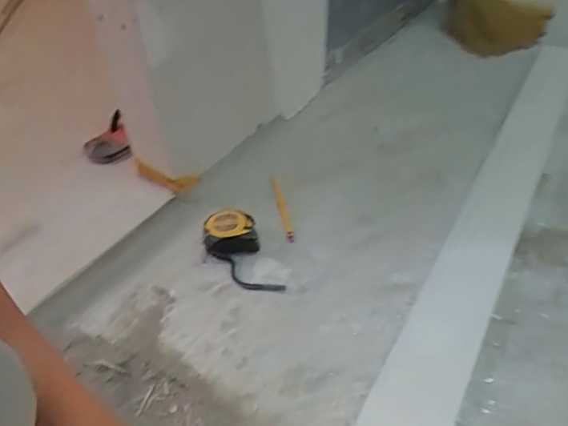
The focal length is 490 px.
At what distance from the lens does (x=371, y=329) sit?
59.8 cm

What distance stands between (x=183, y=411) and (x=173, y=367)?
0.05 meters

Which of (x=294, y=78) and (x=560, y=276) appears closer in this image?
(x=560, y=276)

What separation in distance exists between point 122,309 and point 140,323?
0.132 feet

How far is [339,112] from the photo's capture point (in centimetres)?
110.9

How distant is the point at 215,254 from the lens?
0.70 meters

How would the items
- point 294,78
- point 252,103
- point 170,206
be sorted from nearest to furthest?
point 170,206 < point 252,103 < point 294,78

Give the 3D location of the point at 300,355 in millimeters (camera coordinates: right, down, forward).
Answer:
(19, 171, 582)

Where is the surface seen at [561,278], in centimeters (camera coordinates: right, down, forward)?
(36.4, 8.6, 63.8)

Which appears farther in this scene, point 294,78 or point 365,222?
point 294,78

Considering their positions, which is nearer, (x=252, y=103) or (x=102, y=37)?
(x=102, y=37)

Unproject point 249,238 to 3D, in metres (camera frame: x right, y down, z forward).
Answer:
(-0.050, 0.037, 0.705)

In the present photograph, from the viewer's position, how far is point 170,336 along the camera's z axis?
0.62 meters

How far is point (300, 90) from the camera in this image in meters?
1.06

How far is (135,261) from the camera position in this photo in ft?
2.42

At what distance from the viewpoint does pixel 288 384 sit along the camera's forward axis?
0.56 meters

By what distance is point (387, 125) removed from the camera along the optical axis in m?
1.02

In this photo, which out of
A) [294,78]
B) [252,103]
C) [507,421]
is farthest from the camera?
[294,78]

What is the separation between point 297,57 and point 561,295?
0.69 m

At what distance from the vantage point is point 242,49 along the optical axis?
97.0cm

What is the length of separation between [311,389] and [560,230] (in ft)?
1.45

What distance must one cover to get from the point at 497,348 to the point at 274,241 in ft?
1.09

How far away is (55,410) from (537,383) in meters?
0.48
